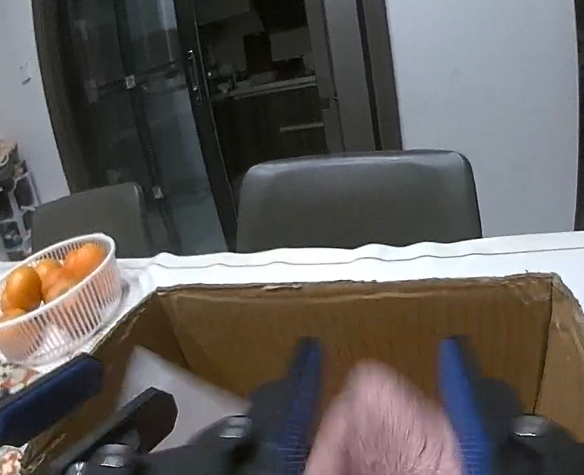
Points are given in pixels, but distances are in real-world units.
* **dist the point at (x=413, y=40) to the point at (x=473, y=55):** 188 millimetres.
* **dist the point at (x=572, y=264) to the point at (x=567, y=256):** 20 millimetres.
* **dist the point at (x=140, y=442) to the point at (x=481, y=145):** 1297 millimetres.
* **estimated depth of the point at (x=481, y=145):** 1187 millimetres.
